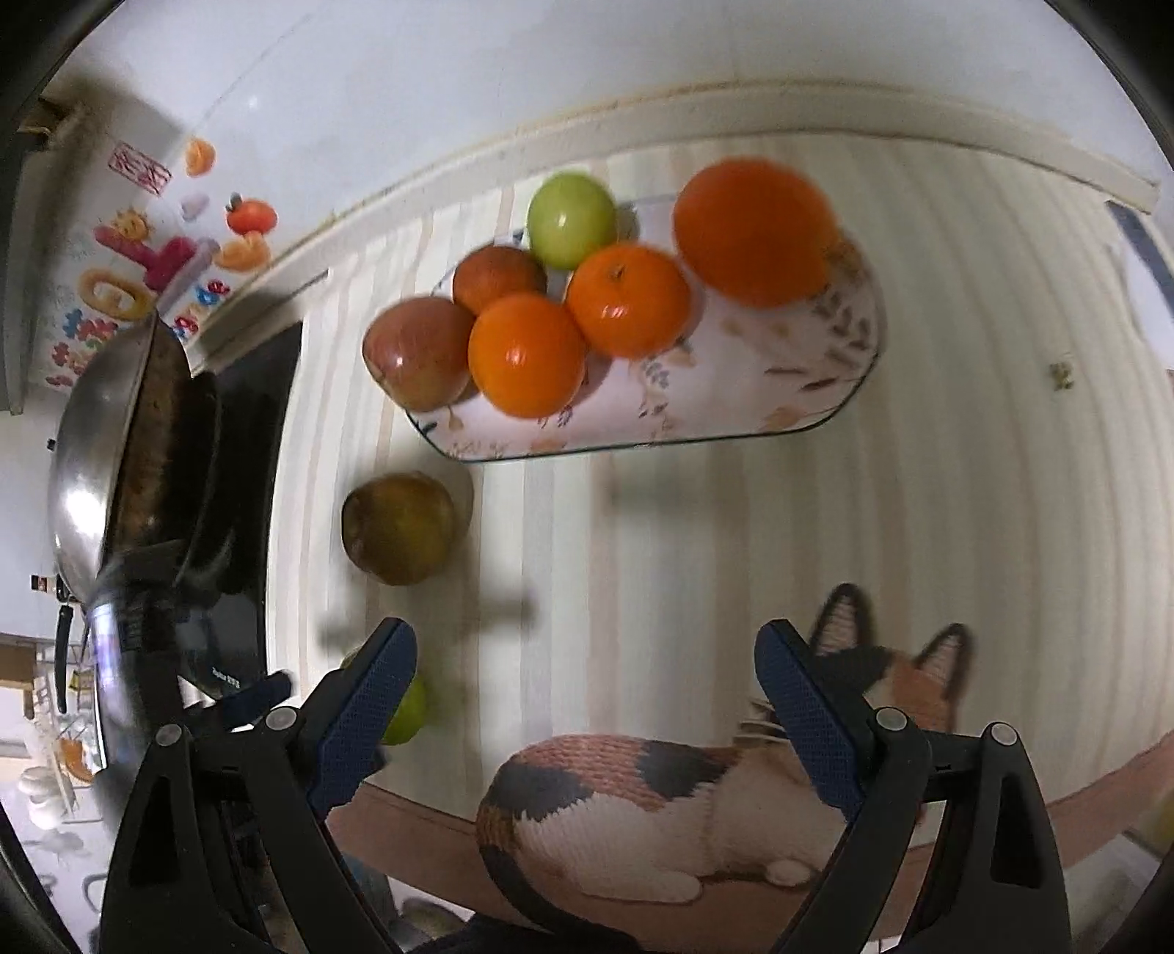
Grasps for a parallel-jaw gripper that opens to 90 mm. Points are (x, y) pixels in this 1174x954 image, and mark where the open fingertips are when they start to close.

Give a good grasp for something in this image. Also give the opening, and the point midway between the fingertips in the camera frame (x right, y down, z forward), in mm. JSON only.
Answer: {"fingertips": [[396, 603], [420, 456]], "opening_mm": 85, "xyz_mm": [-100, 18, 242]}

